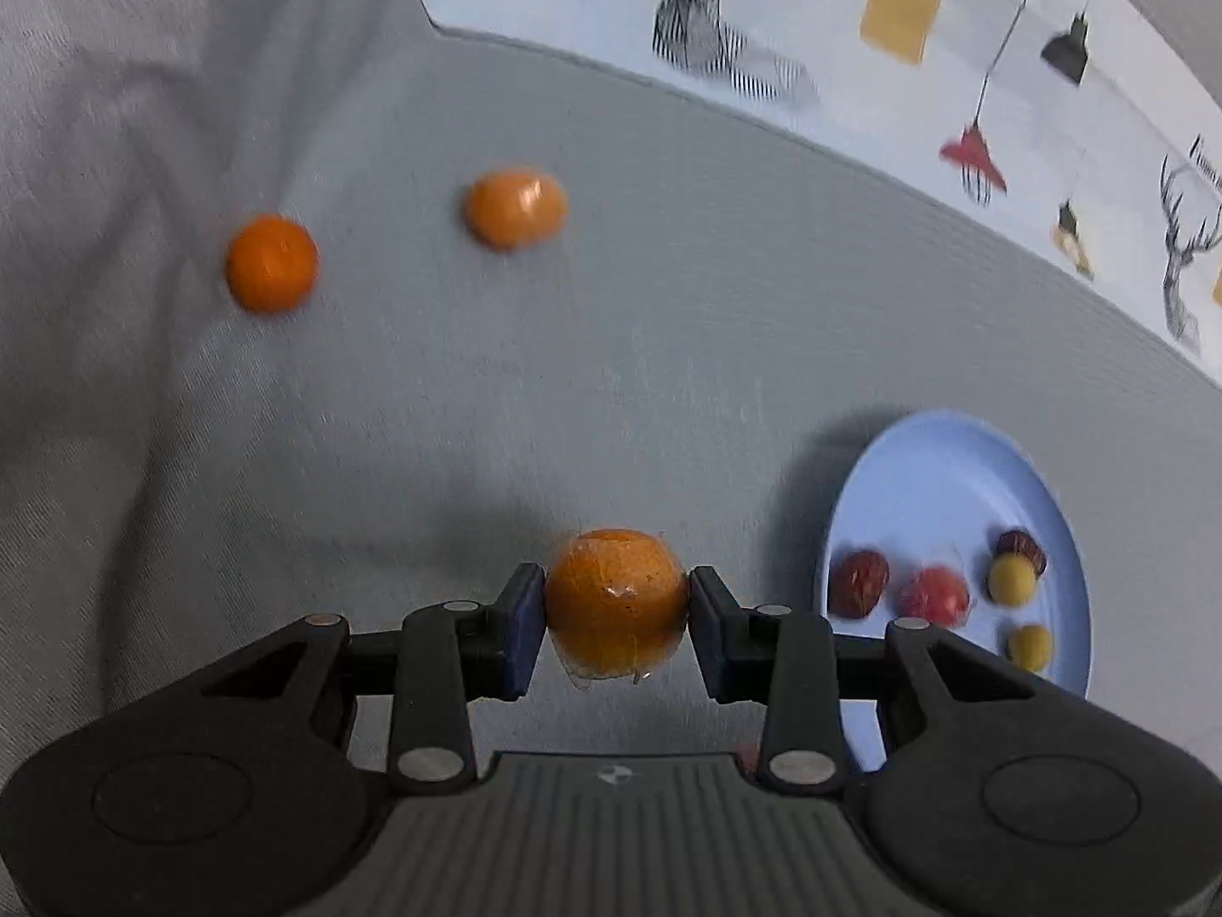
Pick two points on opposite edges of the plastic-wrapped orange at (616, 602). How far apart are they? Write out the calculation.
True size ≈ 3.4 cm
Edges: (616, 529), (616, 677)
Apparent size = 677 - 529 = 148 px
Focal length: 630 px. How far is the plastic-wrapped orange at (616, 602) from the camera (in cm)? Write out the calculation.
Depth = focal length · true size / apparent size = 630 · 3.4 / 148 = 14.5 cm
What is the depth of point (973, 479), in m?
0.295
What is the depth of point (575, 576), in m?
0.136
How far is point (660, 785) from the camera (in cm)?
5.8
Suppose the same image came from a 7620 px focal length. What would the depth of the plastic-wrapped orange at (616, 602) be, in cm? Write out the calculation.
Depth = focal length · true size / apparent size = 7620 · 3.4 / 148 = 175.1 cm
